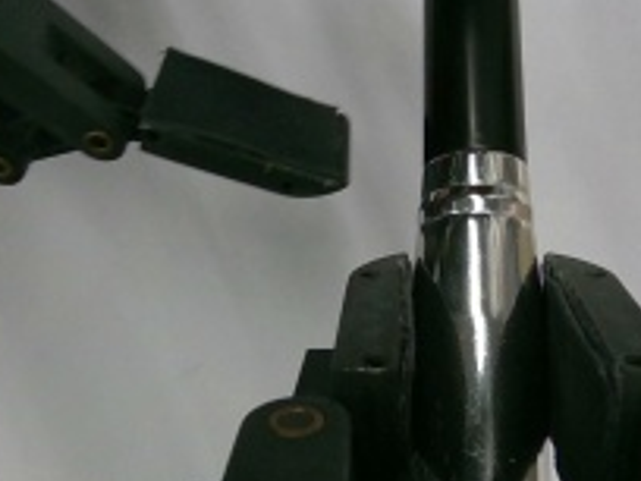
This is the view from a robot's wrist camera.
Input: Give me the depth of the point at [171, 51]. [inches]
Output: 5.5 in.
Input: Which of the silver ferrule at [476, 246] or the point at [190, 350] is the shorter distance from the camera?
Output: The silver ferrule at [476, 246].
Input: What's the distance to the point at [152, 133] from the camera position? [inches]
Output: 5.2 in.
Input: How far does the point at [117, 441] lie from the point of view of this shot? [inches]
Output: 8.3 in.
